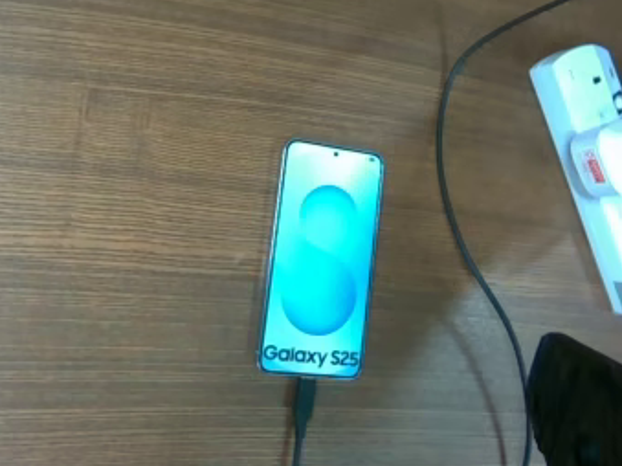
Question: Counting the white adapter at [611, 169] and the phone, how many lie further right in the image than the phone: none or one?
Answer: one

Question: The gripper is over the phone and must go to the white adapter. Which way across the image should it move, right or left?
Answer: right

